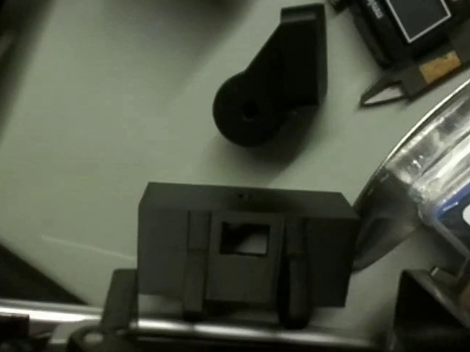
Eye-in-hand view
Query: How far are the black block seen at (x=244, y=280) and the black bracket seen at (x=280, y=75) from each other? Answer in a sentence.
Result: The distance is about 6.4 centimeters.
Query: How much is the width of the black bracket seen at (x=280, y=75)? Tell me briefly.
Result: About 2.5 centimeters, judging by the image.
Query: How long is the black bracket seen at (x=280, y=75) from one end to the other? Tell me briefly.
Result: Around 4.5 centimeters, longest side.
